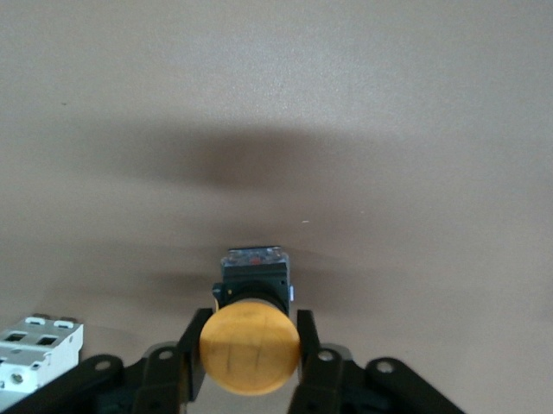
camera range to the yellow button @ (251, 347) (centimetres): 12.1
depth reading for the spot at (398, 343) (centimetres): 21.8
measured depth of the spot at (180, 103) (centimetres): 17.9
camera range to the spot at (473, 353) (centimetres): 22.0
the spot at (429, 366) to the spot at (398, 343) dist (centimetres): 2.9
